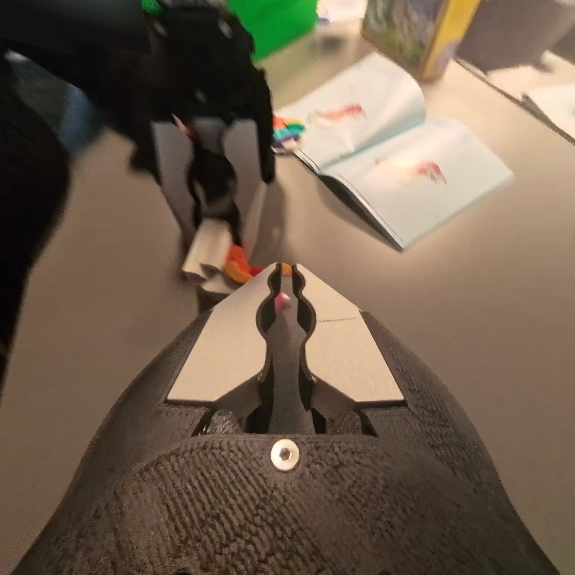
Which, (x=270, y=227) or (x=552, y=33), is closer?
(x=270, y=227)

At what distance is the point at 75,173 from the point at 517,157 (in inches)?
19.16

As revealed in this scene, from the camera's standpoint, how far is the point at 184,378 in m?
0.070

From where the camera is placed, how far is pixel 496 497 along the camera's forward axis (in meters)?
0.047

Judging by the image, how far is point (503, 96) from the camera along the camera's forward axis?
33.7cm

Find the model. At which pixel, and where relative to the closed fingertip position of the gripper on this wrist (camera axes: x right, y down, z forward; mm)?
(217, 258), offset (-48, -7, 15)

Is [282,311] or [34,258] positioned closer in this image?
[282,311]

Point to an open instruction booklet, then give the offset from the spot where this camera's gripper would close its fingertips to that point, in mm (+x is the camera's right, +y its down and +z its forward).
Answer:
(404, 167), offset (120, -109, 94)

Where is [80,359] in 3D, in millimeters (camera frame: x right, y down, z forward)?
(-142, 50, 166)

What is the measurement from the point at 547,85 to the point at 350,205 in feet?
1.313

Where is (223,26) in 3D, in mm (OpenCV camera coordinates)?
(-40, -165, 153)

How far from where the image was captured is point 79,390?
0.157 m

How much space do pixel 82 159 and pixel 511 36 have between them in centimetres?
66.3

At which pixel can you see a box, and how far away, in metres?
(417, 34), 0.339 metres

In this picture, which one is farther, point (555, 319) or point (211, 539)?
point (555, 319)

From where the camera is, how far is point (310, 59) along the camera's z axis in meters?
0.389

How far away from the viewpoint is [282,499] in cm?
4.4

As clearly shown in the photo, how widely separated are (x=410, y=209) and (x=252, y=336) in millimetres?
215

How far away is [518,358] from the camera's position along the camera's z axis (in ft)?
0.549

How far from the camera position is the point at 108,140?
0.284 m
